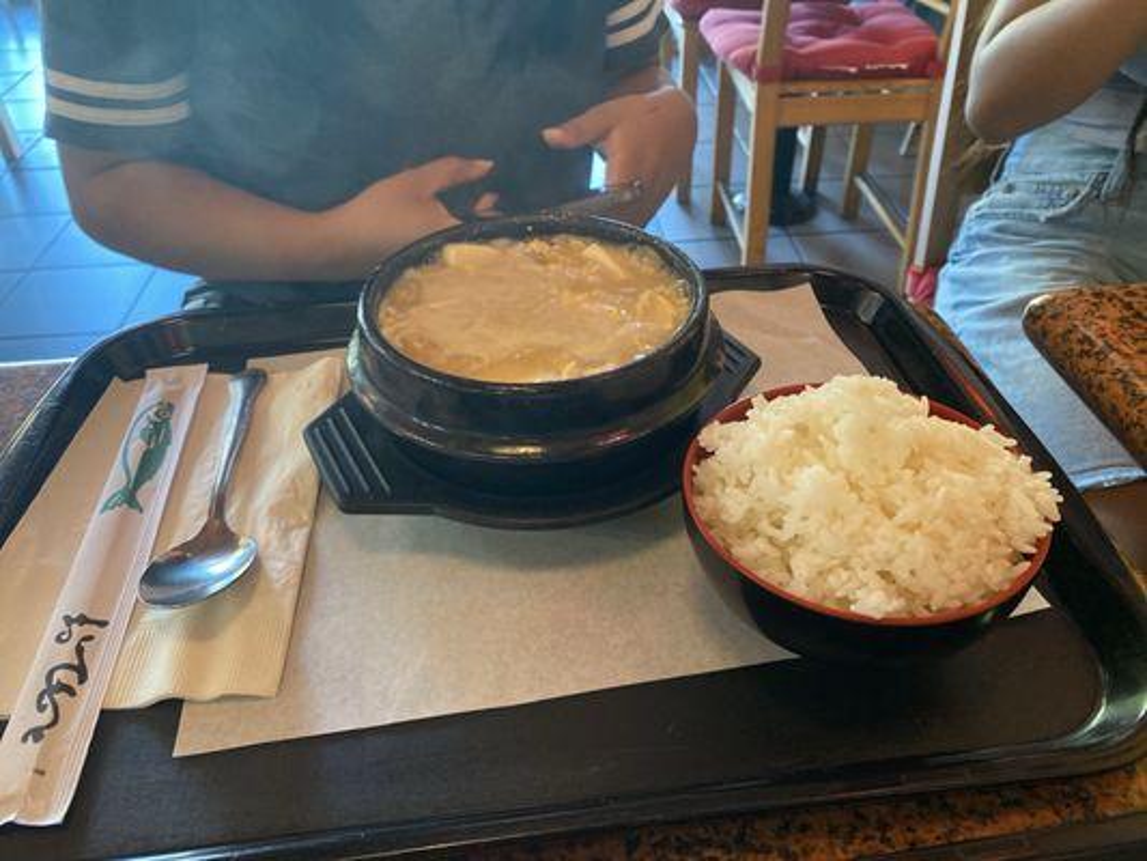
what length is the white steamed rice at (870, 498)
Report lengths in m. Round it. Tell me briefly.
Looks like 0.13 meters.
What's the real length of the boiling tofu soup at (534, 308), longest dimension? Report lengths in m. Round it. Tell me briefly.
Around 0.14 meters long.
